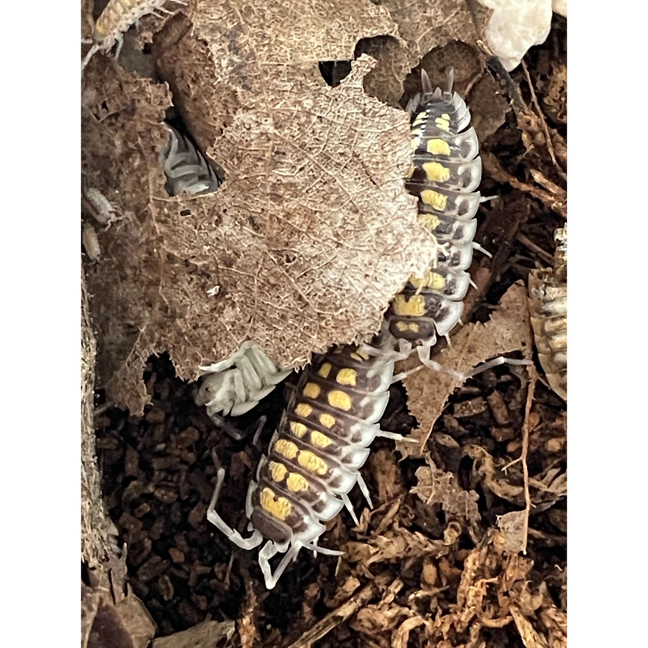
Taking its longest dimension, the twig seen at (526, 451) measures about 0.5 inches.
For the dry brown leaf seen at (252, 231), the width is 0.9 inches.
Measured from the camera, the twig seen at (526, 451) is 3.2 inches away.
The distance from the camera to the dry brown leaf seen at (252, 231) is 3.1 inches.
